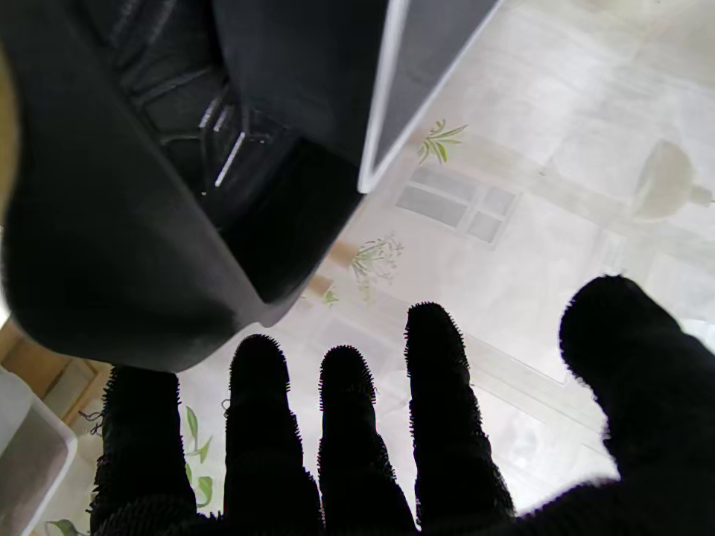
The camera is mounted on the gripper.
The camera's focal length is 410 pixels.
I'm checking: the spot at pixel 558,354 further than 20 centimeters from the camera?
Yes.
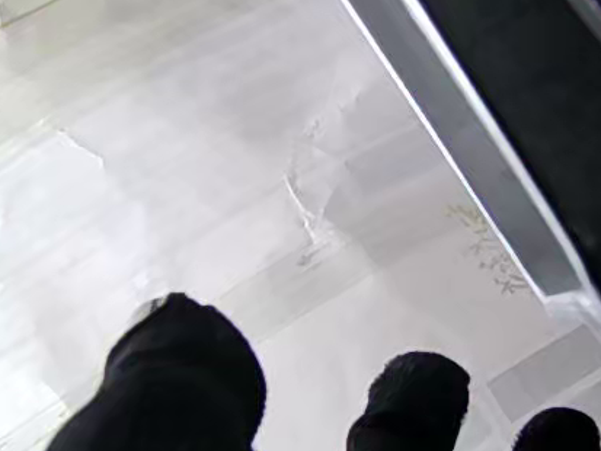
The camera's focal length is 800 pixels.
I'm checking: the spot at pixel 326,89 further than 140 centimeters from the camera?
No.
